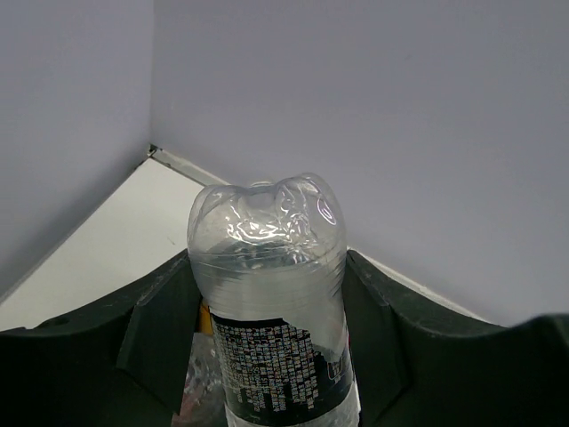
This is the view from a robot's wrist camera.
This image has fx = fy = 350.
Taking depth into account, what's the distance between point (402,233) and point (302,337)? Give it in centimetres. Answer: around 53.9cm
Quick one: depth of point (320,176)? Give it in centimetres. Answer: around 59.3cm
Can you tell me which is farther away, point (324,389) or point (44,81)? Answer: point (44,81)
